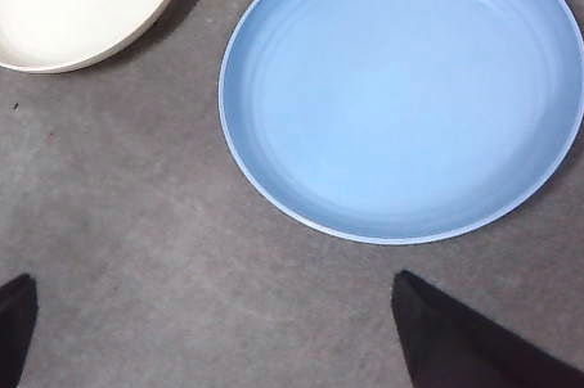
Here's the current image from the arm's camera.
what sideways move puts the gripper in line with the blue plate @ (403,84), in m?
Probably 0.112m right.

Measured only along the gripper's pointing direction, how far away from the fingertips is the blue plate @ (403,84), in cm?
About 23.3cm along the axis.

